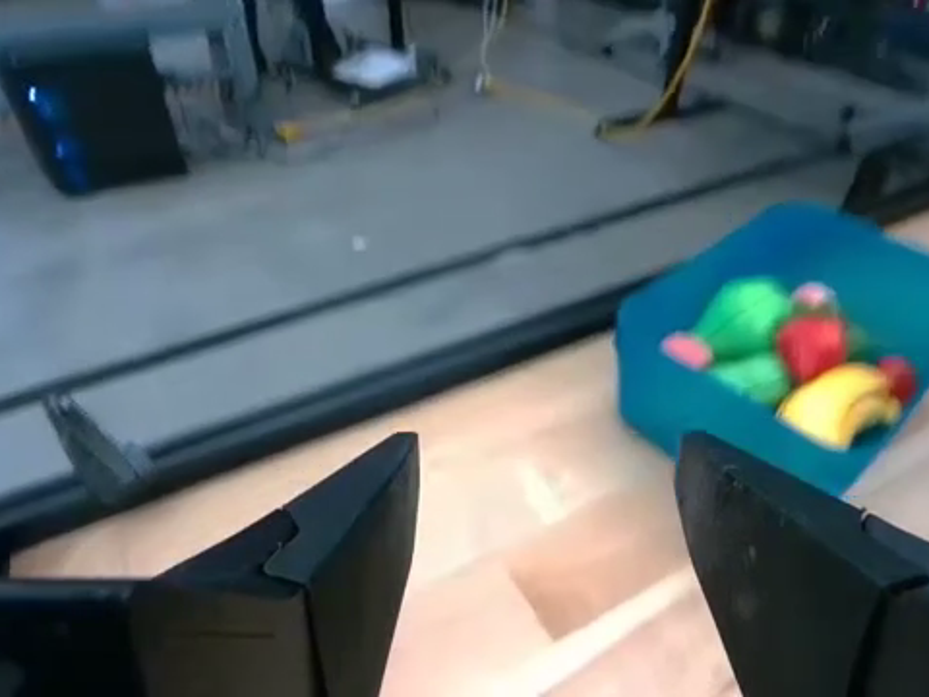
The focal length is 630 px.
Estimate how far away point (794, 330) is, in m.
0.322
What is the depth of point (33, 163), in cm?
252.7
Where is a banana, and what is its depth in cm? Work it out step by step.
Pixel: (842, 403)
Edges: (820, 375), (854, 436)
Size in the image = sqrt((854 - 820)^2 + (436 - 375)^2) = 70 px
Real size: about 3.3 cm
Distance from the camera = focal length * real size / size in the image = 630 * 3.3 / 70 = 29.7 cm
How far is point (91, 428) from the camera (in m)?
0.281
